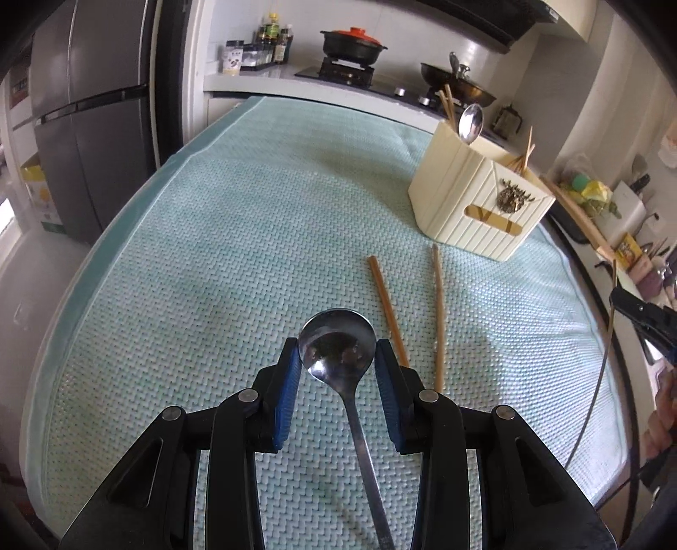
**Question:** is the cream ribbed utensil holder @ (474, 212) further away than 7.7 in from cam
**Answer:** Yes

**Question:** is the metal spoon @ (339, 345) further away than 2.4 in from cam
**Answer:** Yes

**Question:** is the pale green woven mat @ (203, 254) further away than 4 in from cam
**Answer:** Yes

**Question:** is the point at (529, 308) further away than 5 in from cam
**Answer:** Yes

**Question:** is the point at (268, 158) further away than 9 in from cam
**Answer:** Yes

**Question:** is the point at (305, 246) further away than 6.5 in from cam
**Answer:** Yes

